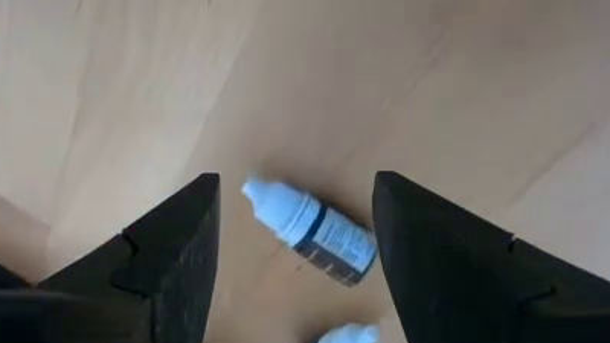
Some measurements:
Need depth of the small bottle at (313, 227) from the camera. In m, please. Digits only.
0.158
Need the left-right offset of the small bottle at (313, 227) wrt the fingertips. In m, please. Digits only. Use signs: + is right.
0.014
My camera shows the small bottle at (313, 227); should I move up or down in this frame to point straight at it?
down
